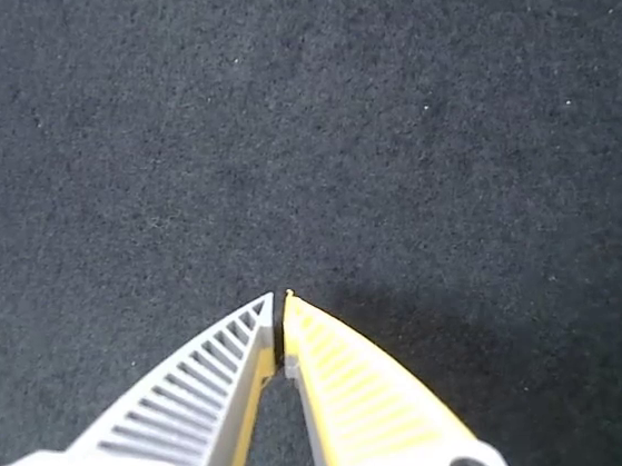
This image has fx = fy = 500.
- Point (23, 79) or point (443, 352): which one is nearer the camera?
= point (443, 352)
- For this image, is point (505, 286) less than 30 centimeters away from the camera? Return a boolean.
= True
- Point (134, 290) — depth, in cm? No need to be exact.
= 15
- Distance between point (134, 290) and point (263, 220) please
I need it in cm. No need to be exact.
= 4
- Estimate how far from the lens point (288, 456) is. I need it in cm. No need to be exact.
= 14
